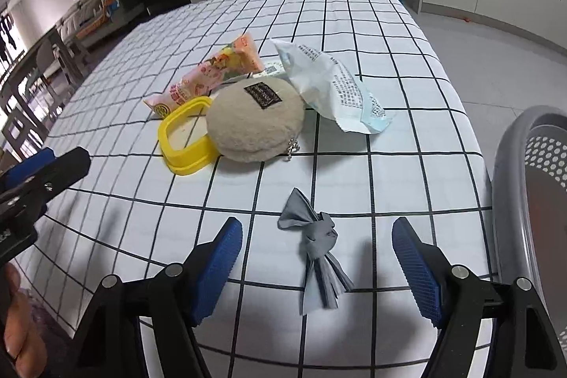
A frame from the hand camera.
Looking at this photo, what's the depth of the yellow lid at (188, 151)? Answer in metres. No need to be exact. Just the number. 0.17
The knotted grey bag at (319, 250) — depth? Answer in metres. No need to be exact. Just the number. 0.13
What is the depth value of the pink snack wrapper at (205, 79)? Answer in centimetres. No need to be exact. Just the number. 21
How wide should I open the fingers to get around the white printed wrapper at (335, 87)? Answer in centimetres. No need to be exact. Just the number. 4
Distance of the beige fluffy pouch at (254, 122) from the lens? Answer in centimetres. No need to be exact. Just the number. 15
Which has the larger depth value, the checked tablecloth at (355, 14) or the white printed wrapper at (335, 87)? checked tablecloth
